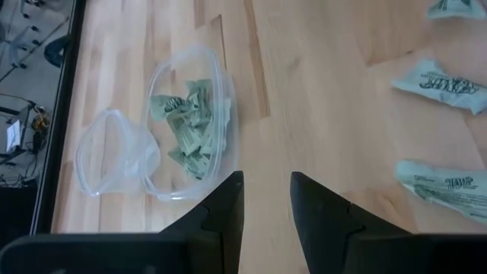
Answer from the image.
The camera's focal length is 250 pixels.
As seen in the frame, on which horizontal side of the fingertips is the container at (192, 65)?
left

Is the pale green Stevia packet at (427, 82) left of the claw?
no

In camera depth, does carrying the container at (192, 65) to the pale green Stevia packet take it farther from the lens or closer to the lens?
closer

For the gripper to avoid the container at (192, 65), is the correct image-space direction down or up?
down

